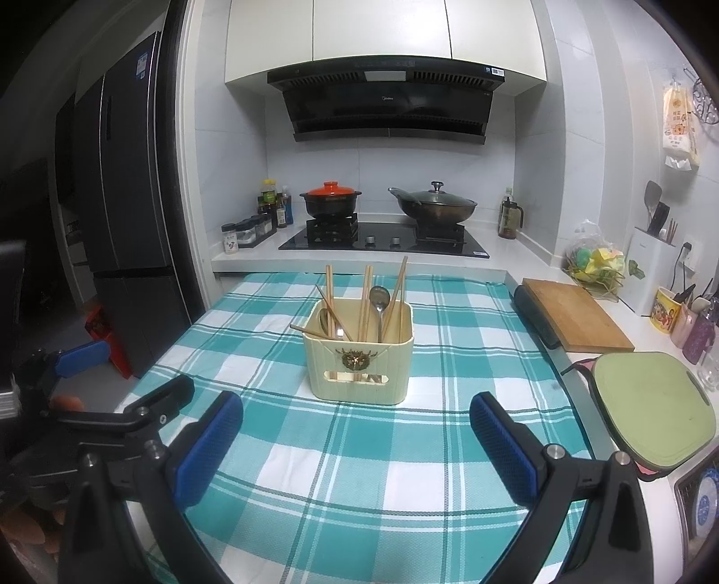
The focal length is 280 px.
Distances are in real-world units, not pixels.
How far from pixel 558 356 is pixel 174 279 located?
123.1 cm

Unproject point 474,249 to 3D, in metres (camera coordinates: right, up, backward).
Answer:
(0.429, 0.221, -0.913)

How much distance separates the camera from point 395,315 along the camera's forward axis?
1.546 ft

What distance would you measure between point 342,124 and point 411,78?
385 millimetres

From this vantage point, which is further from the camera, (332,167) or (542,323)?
(332,167)

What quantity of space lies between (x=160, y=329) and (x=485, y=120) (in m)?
1.753

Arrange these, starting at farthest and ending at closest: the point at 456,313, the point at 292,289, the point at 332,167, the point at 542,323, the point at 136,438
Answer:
1. the point at 332,167
2. the point at 292,289
3. the point at 456,313
4. the point at 542,323
5. the point at 136,438

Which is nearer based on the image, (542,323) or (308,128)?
(542,323)

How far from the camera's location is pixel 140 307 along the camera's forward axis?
3.424 ft

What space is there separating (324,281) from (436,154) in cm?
85.9

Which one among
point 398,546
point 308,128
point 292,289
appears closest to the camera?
point 398,546

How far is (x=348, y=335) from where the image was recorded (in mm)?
489

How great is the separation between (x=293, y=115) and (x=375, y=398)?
1.188 metres

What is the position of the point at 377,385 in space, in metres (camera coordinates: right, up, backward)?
(0.034, -0.111, -0.404)

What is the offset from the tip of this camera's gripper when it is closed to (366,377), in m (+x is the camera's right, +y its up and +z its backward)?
(0.017, -0.063, -0.278)

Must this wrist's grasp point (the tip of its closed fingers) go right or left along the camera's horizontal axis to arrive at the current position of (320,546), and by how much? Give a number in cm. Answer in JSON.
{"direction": "left", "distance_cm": 4.1}

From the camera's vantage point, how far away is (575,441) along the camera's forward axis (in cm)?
30.2

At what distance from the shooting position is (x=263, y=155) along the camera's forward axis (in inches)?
46.71

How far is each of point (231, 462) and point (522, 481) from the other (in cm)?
38.4

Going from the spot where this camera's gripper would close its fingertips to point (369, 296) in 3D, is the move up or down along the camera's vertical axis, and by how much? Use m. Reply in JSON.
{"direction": "up", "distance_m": 0.062}

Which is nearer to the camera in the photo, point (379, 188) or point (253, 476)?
point (253, 476)

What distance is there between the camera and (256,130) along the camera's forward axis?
1077 millimetres

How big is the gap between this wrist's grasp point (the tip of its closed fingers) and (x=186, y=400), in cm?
9.7

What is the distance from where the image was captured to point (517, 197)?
3.527 feet

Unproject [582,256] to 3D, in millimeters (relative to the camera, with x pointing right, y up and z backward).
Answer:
(724, 174, -645)

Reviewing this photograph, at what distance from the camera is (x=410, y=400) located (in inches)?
16.94

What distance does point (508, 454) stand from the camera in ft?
0.260
